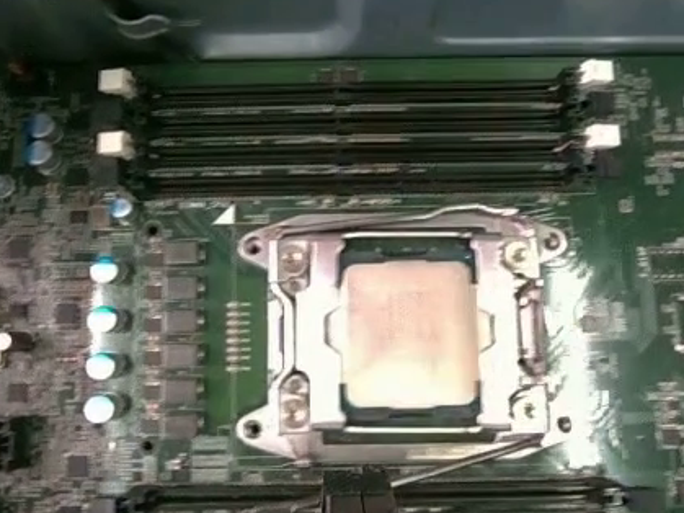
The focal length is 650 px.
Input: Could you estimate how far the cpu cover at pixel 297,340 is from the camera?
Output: It's roughly 7.7 inches from the lens.
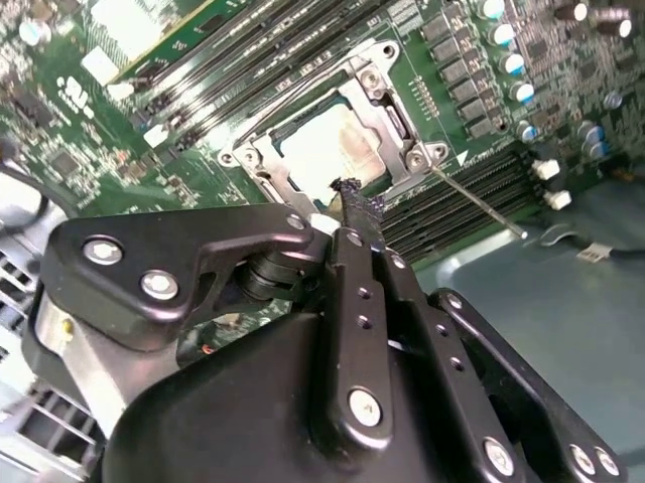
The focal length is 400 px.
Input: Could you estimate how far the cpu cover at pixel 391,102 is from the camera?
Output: It's roughly 7.5 inches from the lens.
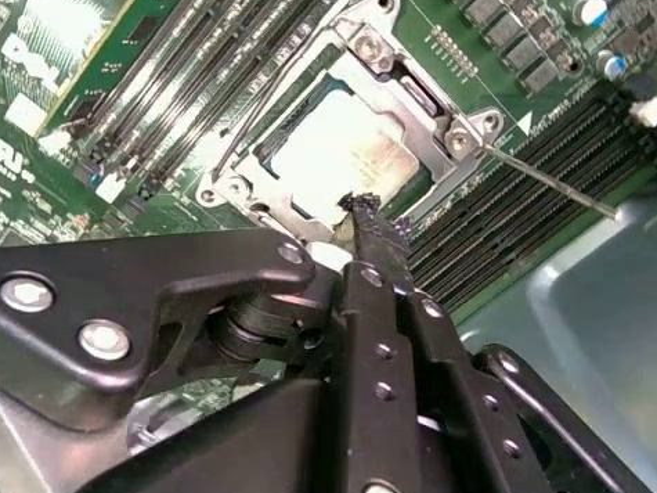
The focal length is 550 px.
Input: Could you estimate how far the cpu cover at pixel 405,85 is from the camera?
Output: It's roughly 7.5 inches from the lens.
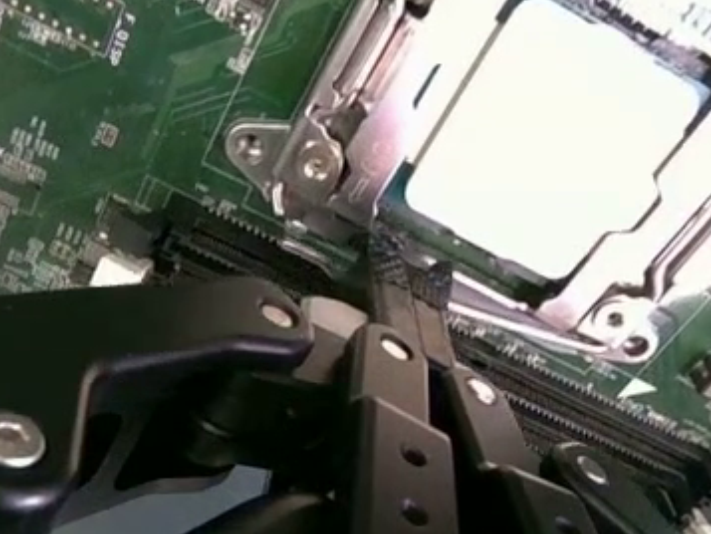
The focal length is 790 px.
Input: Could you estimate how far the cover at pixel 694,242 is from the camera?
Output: It's roughly 6.2 inches from the lens.
